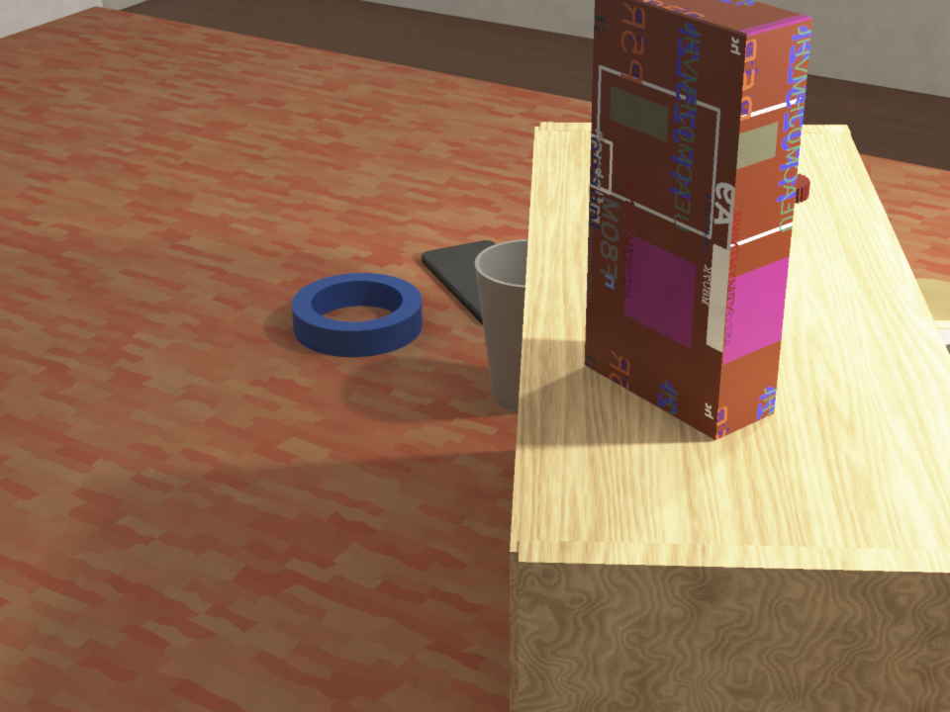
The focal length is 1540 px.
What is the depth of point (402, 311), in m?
1.256
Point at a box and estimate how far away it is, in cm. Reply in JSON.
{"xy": [694, 202], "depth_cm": 61.8}
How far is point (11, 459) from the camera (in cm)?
110.9
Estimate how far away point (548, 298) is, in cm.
77.4
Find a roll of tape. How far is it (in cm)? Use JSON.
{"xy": [357, 332], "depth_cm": 122.9}
